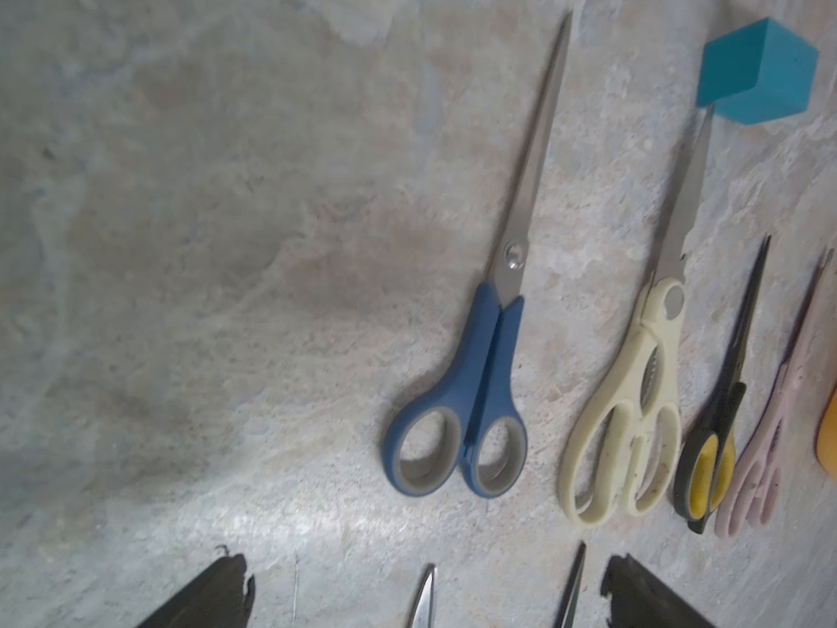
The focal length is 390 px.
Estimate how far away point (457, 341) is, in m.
0.15
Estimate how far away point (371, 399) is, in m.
0.13
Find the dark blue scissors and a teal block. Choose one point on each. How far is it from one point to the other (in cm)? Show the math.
Dark blue scissors: pixel (472, 394), depth ≈ 14.3 cm
Teal block: pixel (760, 61), depth ≈ 16.0 cm
Gap across the image ≈ 17.6 cm
Depth gap = 16.0 − 14.3 = 1.7 cm
Distance = √(gap across the image² + depth gap²) = √(17.6² + 1.7²) = 17.7 cm
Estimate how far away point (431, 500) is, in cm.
15.6
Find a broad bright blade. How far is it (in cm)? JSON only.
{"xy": [510, 255], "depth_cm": 14.6}
